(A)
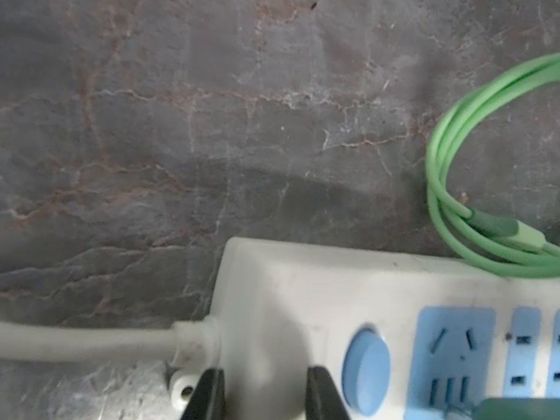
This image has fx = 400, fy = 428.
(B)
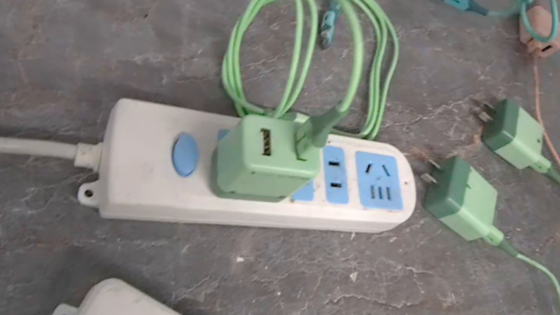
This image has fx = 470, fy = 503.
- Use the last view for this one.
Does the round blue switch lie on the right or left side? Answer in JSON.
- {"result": "left"}
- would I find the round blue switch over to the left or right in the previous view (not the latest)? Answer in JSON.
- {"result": "right"}
